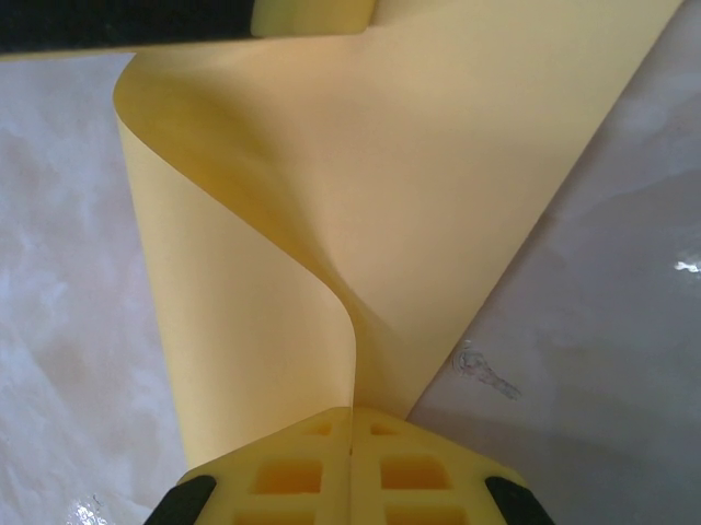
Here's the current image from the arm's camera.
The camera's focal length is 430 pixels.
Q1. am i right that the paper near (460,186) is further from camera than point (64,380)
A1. no

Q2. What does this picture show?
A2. A yellow gripper holds a curled sheet of yellow paper above a shiny, pale, mottled surface.

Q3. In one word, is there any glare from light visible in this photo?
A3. Yes

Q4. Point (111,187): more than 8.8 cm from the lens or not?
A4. yes

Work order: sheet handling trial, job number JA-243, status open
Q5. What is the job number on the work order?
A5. JA-243

